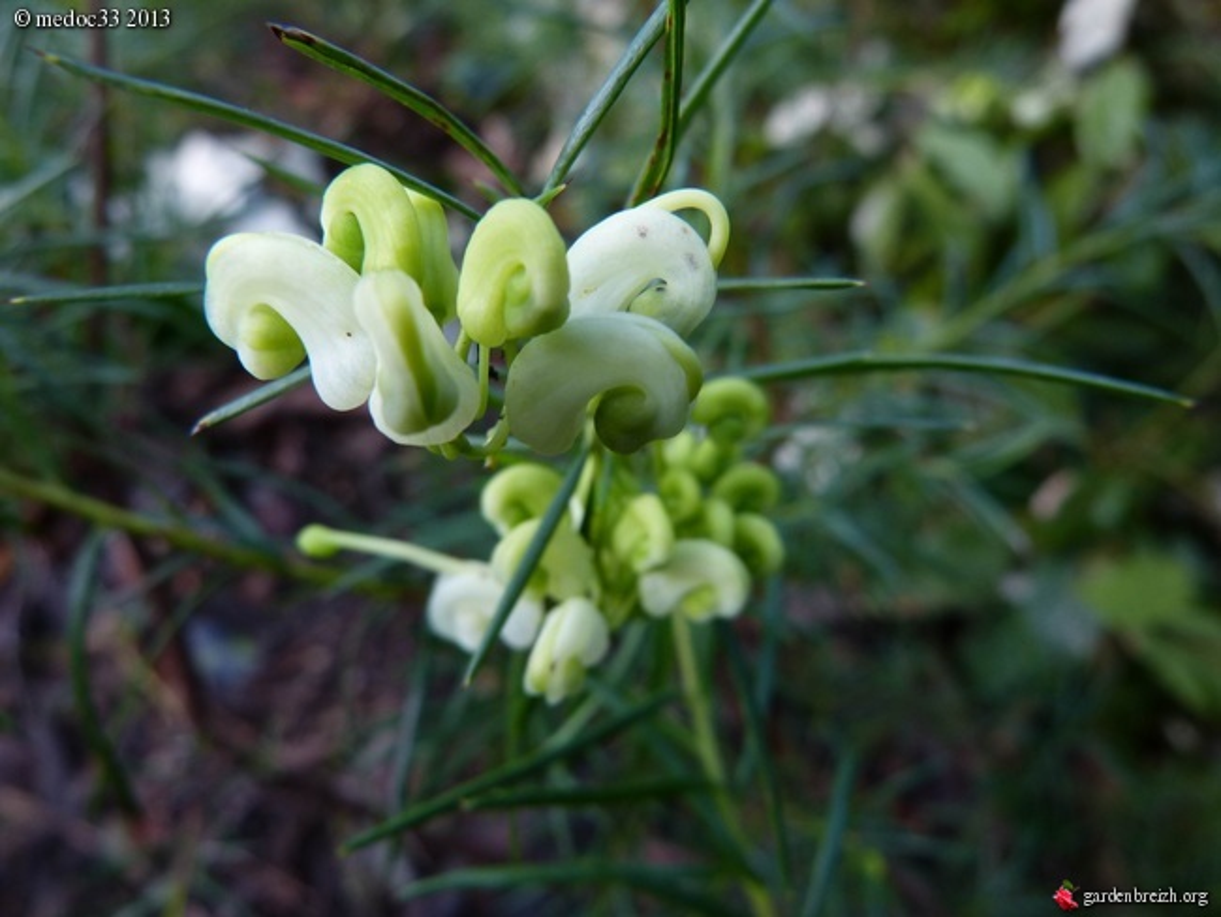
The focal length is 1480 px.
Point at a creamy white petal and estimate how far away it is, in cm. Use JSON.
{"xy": [290, 312], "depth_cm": 7.8}
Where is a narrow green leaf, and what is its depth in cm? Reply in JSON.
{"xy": [957, 367], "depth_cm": 8.9}
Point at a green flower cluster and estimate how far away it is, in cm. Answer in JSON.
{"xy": [487, 307], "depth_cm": 7.6}
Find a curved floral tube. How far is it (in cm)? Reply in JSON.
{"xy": [605, 374], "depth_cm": 7.8}
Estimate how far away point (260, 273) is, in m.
0.078
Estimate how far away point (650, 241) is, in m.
0.080
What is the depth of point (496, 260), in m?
0.075
